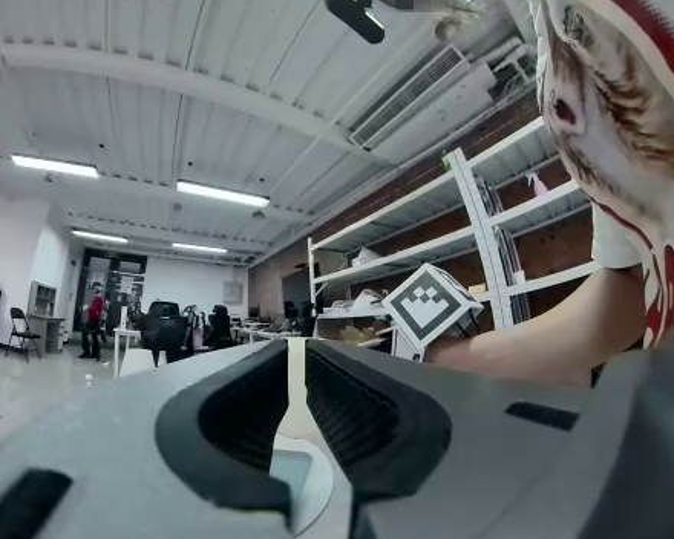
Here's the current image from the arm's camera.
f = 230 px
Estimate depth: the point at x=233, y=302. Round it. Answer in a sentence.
In camera coordinates, the point at x=233, y=302 has a depth of 5.5 meters.
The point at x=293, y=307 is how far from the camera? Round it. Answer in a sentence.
The point at x=293, y=307 is at a depth of 3.8 meters.
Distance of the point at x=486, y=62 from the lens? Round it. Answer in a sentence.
The point at x=486, y=62 has a depth from the camera of 1.3 meters.
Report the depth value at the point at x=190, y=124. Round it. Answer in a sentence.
The camera's distance to the point at x=190, y=124 comes out to 1.8 meters.
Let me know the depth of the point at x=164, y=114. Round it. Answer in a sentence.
The distance between the lens and the point at x=164, y=114 is 1.6 meters.
